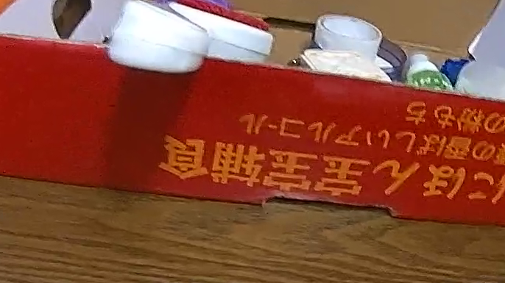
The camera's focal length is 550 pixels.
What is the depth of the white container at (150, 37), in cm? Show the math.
Physical size ~ 1.6 cm
Opposite edges: (149, 70), (172, 10)
Apparent size = sqrt((172 - 149)**2 + (70 - 10)**2) = 64 px
Depth = focal length * physical size / apparent size = 550 * 1.6 / 64 = 13.8 cm
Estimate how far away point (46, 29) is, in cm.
24.4
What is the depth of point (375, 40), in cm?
35.7
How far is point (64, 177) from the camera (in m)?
0.216
